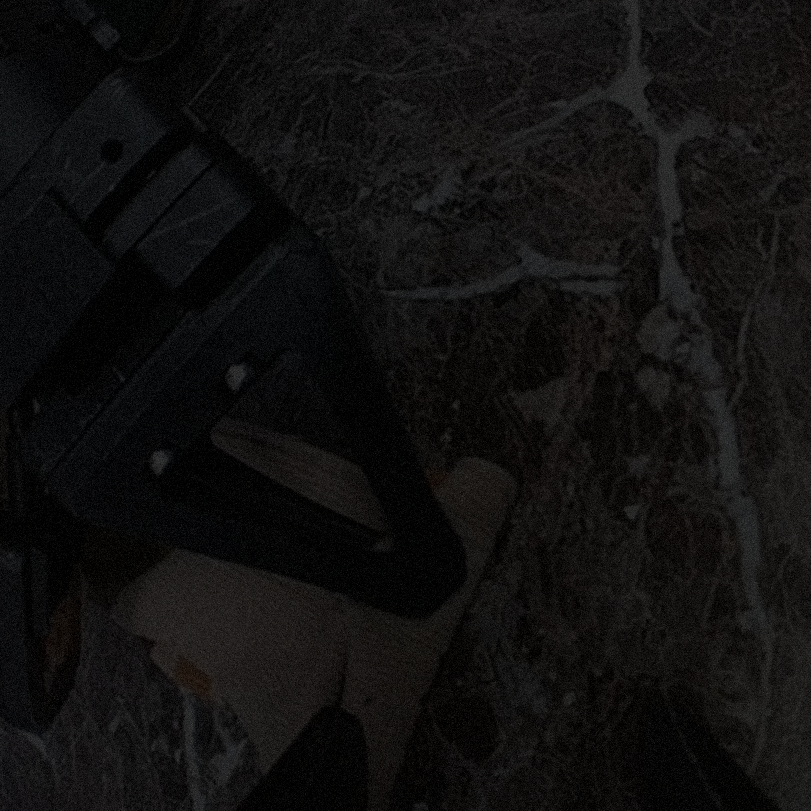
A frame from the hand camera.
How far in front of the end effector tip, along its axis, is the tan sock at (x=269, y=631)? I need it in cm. Close to 6.5 cm.
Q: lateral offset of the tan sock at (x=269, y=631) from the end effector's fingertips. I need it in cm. About 6.2 cm left.
